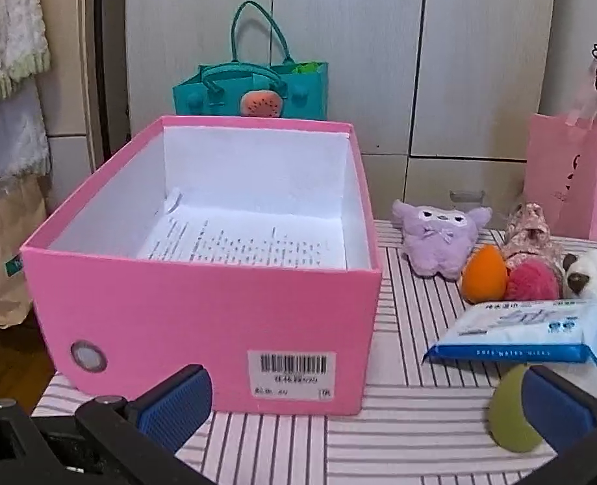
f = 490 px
**Question:** quick check: the purple plush located at 440,238 or the pink bag located at 573,180 closer to cam?
**Answer:** the purple plush

**Question:** Find the distance between the pink puff located at 534,280 and the camera. Answer in centimeters.
**Answer:** 34.9 centimetres

**Question:** Relative to the camera, is the blue wipes pack located at 525,332 farther off than the orange sponge located at 484,274? Yes or no?
**Answer:** no

**Question:** Which has the larger depth value, the spot at pixel 394,99 or the open pink box located at 226,303?
**Answer:** the spot at pixel 394,99

**Question:** Which of the spot at pixel 381,186 and the spot at pixel 267,469 is at the greater distance from the camera?
**Answer:** the spot at pixel 381,186

